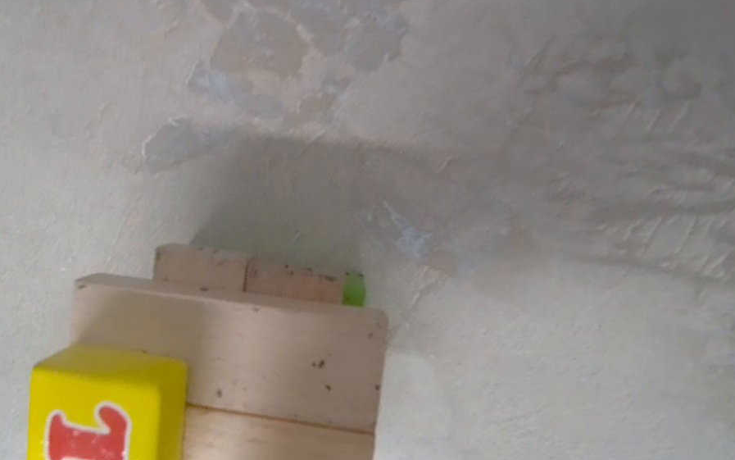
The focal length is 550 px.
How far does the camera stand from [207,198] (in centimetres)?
17.9

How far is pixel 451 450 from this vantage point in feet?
0.612

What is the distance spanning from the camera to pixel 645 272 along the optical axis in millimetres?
186

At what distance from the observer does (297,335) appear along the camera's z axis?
12.5 cm

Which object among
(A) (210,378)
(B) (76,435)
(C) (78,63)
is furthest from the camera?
(C) (78,63)

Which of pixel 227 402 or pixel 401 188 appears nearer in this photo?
pixel 227 402

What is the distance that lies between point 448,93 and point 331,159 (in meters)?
0.040

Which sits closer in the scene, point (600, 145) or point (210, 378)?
point (210, 378)

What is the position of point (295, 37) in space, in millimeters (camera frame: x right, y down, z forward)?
(-24, -57, 178)

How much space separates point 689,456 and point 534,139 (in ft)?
0.340

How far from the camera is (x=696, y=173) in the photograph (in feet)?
0.609

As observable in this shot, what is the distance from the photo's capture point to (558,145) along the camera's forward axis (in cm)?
18.4

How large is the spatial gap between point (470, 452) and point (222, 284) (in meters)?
0.102

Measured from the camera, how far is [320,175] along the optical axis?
0.181m

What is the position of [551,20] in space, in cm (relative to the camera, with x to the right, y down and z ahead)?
(5.2, -5.7, 18.2)

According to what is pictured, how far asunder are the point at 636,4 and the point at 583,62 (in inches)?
0.79

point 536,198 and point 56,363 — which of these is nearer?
point 56,363

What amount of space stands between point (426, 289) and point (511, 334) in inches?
1.16

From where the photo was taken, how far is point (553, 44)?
0.182m

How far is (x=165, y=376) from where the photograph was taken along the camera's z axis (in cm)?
11.1

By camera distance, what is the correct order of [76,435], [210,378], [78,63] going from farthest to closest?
[78,63] > [210,378] > [76,435]

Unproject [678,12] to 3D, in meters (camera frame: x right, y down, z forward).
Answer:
(0.086, -0.058, 0.183)

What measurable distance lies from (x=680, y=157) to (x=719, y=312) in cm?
4.5
